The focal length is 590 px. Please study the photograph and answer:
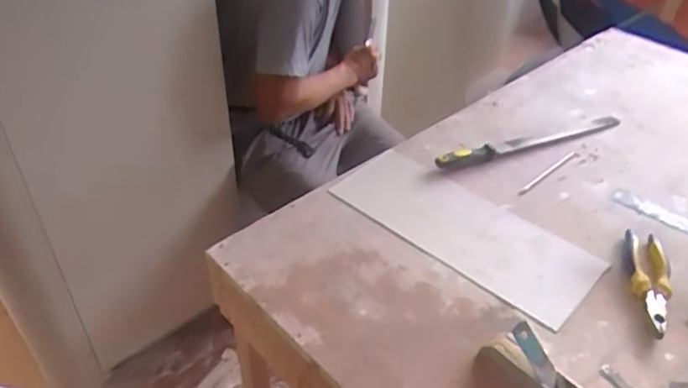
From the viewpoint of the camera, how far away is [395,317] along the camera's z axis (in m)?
0.81

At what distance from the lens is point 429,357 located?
757mm

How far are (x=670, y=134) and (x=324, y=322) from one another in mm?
808

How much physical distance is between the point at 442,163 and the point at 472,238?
0.589ft

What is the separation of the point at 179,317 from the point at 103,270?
9.16 inches

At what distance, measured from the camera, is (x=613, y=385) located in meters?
0.72

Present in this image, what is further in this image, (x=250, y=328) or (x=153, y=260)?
(x=153, y=260)

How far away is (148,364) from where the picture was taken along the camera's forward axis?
1654 mm

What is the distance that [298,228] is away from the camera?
3.060 ft

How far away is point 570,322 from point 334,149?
3.051 feet

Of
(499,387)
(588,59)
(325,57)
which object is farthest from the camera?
(325,57)

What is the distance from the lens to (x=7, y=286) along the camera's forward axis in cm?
129.9

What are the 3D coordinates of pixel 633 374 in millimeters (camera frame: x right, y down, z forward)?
(362, 225, 735)

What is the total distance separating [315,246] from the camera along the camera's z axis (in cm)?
90.2

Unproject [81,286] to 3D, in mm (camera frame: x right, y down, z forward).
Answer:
(-643, 227, 1444)

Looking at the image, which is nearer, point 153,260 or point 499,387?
point 499,387

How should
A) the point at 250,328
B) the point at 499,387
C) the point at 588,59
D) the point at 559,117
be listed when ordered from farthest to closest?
the point at 588,59
the point at 559,117
the point at 250,328
the point at 499,387

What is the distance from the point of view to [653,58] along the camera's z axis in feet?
4.67

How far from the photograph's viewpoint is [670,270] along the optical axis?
85.2cm

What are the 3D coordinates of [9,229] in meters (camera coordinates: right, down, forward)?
(-0.652, 0.069, 1.147)

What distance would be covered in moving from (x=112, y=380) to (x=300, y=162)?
795 mm

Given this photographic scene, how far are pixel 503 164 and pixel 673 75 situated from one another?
602 mm

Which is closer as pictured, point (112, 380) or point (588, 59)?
point (588, 59)
